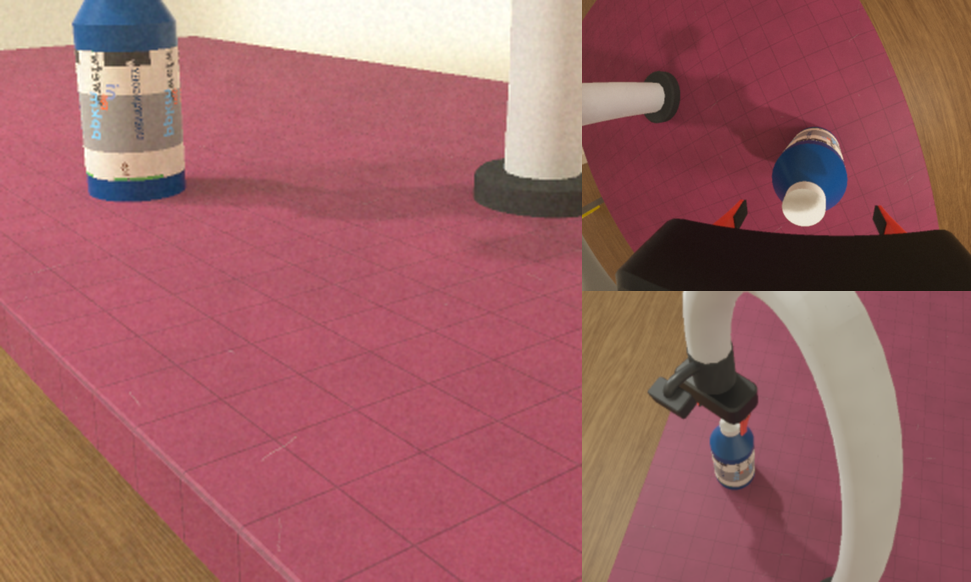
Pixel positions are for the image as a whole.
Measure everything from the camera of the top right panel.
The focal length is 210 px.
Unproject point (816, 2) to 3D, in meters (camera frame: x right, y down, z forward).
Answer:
(0.050, -0.206, 0.254)

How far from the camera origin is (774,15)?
0.272m

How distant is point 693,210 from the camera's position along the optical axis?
0.378 meters

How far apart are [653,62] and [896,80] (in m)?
0.411

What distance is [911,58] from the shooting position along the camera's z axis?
1007 millimetres

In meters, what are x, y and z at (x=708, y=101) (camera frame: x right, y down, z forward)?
(-0.109, -0.068, 0.323)

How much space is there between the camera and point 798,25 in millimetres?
268

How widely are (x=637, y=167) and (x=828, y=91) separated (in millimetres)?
409

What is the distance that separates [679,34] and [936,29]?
1408 millimetres

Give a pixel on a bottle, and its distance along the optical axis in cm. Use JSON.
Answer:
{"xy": [813, 170], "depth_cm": 16.2}

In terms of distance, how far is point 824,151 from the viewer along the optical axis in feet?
0.577

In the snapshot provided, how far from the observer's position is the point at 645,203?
1.353 feet

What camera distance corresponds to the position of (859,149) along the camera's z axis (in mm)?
286

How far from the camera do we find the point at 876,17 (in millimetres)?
1004
